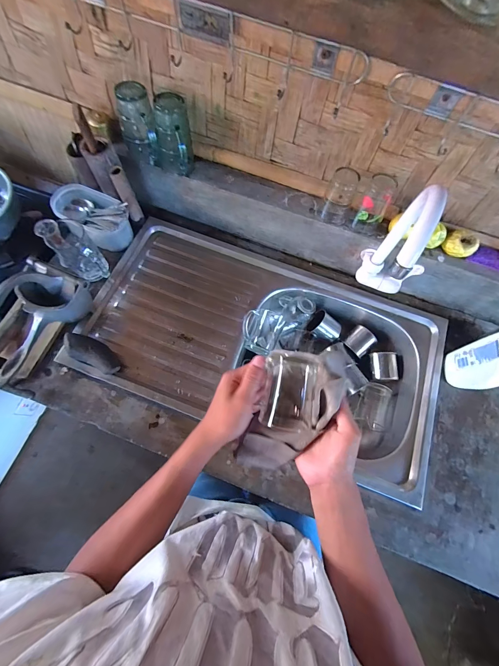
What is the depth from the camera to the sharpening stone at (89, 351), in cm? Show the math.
Edge pixels: (63, 339), (122, 366)
True size across the view ≈ 12.8 cm
Size in the image = √((122 - 63)² + (366 - 339)²) = 65 px
Focal length ≈ 290 px
Depth = focal length · true size / size in the image = 290 · 12.8 / 65 = 57.1 cm
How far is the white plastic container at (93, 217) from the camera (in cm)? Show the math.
Edge pixels: (58, 188), (131, 241)
True size across the view ≈ 21.1 cm
Size in the image = √((131 - 58)² + (241 - 188)²) = 90 px
Depth = focal length · true size / size in the image = 290 · 21.1 / 90 = 68.0 cm
